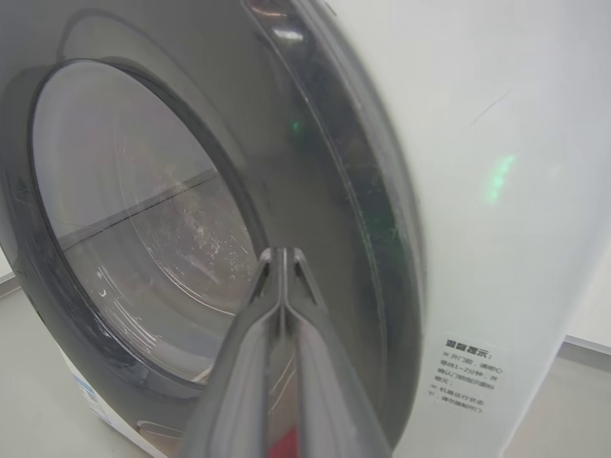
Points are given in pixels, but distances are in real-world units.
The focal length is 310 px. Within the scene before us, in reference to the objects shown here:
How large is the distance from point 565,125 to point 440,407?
0.495 feet

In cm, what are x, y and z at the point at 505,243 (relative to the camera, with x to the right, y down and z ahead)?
(8.1, 0.6, 13.6)

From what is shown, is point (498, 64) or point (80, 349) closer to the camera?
point (498, 64)

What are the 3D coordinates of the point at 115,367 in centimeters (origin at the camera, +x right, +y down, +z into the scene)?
(-20.3, 14.9, 31.1)

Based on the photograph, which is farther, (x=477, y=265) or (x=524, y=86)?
(x=477, y=265)

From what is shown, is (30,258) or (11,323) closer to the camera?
(30,258)

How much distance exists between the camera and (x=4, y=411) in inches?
21.08

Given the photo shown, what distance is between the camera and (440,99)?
125 millimetres

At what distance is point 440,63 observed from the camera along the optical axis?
0.121 meters

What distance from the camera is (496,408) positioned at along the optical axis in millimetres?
167

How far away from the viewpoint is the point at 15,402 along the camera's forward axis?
0.556m

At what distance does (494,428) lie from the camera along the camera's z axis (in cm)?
17.2

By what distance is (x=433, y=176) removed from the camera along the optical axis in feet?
0.448

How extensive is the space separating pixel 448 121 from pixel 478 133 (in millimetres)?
12

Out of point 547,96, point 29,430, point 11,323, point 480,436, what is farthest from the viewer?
point 11,323

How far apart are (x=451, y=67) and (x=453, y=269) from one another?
0.084 metres

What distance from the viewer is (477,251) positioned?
0.141m

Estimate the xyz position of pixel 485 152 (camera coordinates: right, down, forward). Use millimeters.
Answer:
(68, -29, 126)

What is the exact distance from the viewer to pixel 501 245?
13.7 centimetres

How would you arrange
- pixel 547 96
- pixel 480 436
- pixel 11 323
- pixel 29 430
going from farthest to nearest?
pixel 11 323
pixel 29 430
pixel 480 436
pixel 547 96

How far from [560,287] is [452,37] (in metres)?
0.107

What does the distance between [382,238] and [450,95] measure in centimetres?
6.1

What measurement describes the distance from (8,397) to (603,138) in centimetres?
93.1
